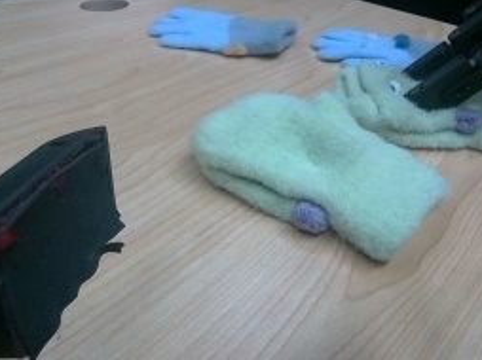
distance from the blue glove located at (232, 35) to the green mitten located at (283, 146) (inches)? 7.2 inches
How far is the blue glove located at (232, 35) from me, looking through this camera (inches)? 13.8 inches
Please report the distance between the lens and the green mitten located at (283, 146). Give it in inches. 7.7 inches
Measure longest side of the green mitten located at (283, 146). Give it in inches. 4.1 inches
